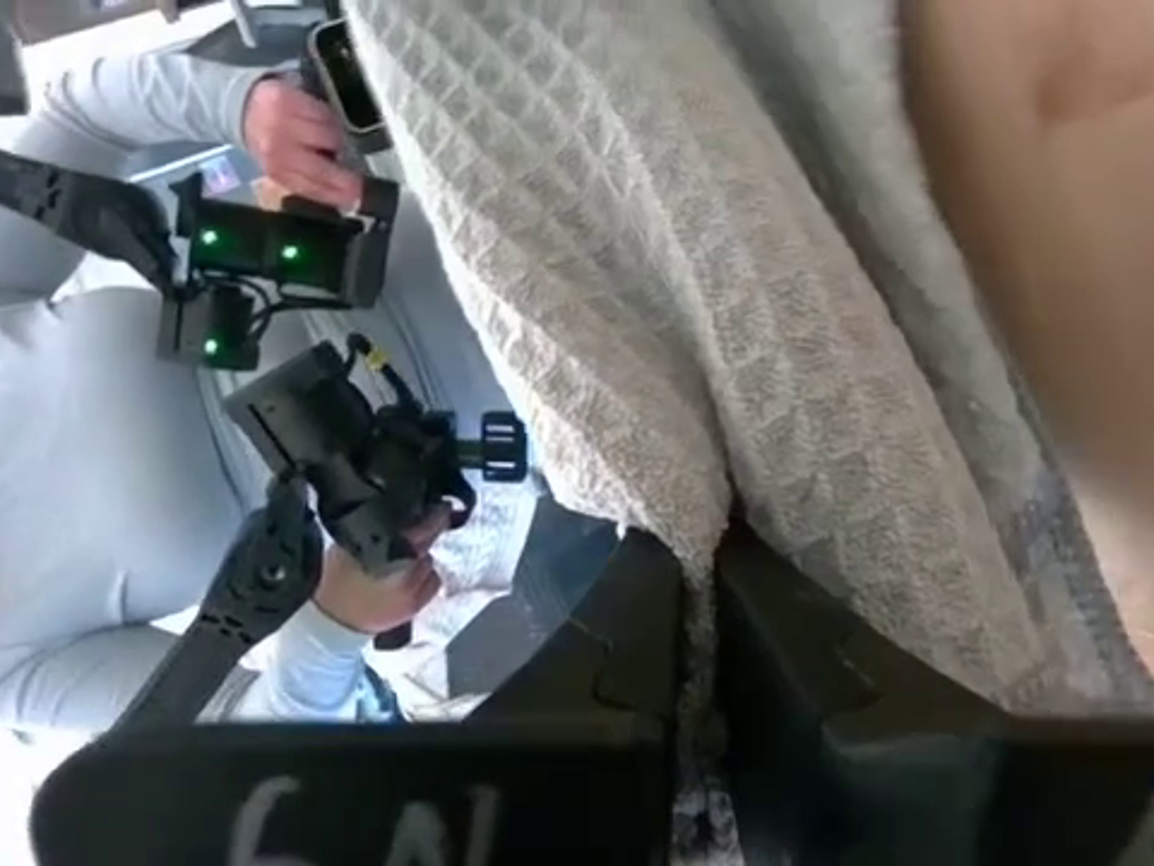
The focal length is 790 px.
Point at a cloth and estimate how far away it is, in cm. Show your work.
Location: (609, 143)
Edge pixels: (538, 440), (964, 274)
Size in the image = sqrt((964 - 538)^2 + (440 - 274)^2) = 457 px
True size ≈ 6.2 cm
Depth = focal length * true size / size in the image = 790 * 6.2 / 457 = 10.7 cm
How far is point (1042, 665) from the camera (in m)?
0.091
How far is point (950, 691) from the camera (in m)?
0.063
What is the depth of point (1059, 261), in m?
0.109
